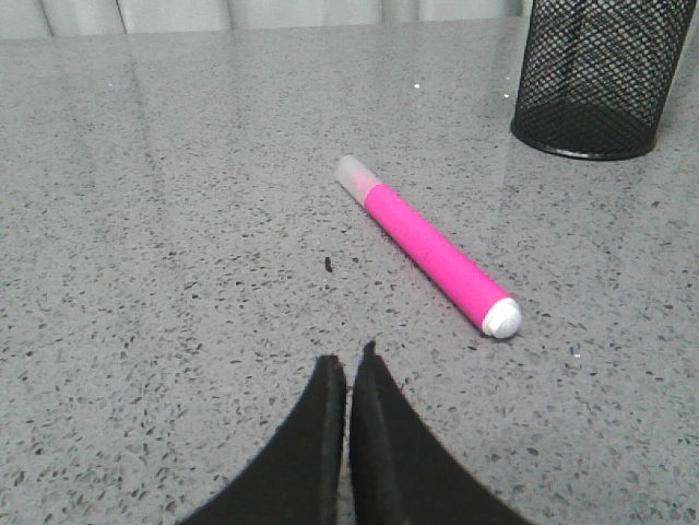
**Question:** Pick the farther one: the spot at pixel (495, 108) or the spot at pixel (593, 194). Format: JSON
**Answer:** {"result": "spot at pixel (495, 108)"}

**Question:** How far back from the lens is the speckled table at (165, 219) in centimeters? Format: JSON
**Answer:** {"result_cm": 25.8}

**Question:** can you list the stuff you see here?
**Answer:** pink pen-like stick, black mesh container, speckled surface, gripper tips

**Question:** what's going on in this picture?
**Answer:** a bright pink pen-like stick is lying on a speckled grey surface near a black mesh container, with dark gripper tips at the bottom edge.

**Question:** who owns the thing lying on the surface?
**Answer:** i can't tell who owns it from a photo.

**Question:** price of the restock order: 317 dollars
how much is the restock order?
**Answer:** 317 dollars

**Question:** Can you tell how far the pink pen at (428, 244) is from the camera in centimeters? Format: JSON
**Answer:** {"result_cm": 21.5}

